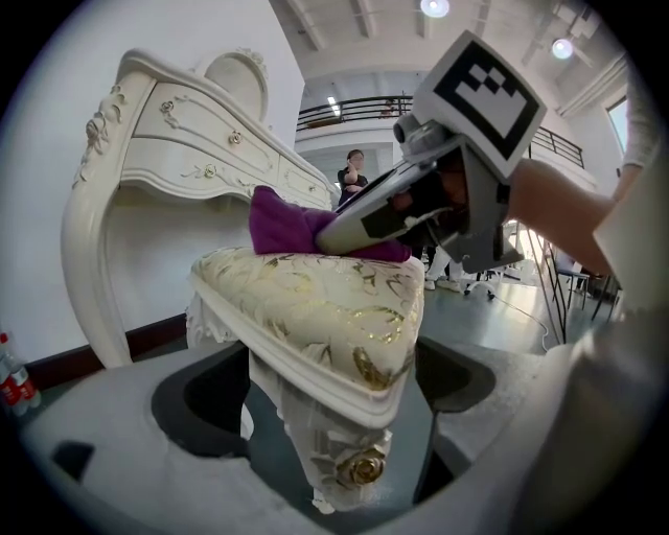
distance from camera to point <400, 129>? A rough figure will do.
Depth: 11 centimeters.
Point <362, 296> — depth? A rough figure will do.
Its depth is about 7 centimeters.
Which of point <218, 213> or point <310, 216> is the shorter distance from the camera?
Point <310, 216>, it seems.
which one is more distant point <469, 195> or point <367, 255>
Point <367, 255>, it's more distant.
